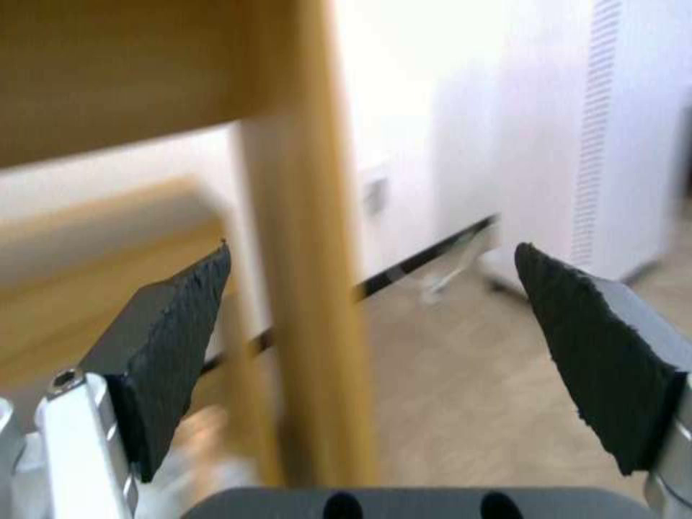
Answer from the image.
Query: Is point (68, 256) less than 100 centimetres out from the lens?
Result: Yes
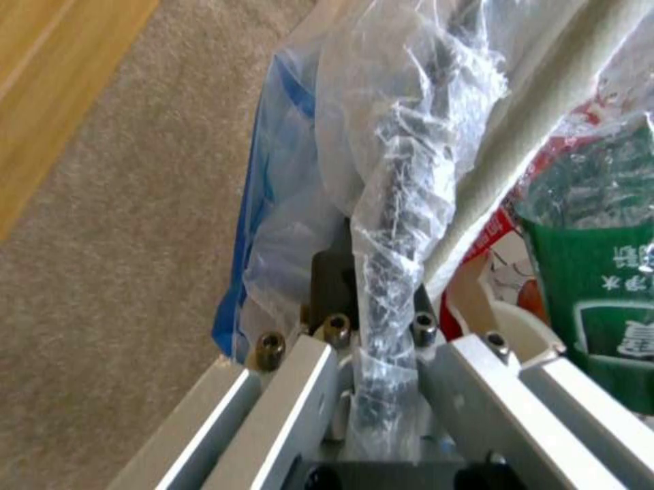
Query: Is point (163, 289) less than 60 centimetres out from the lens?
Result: Yes
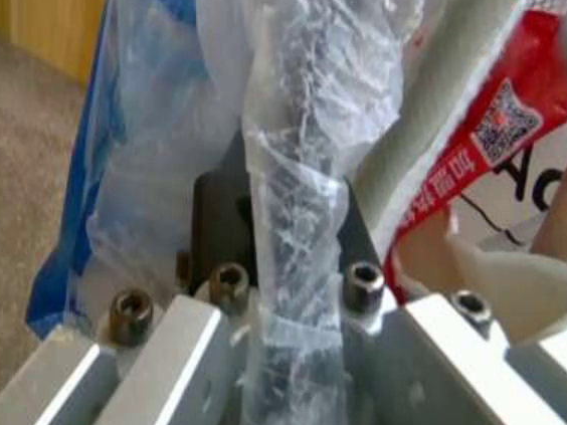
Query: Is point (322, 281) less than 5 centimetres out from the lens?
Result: No
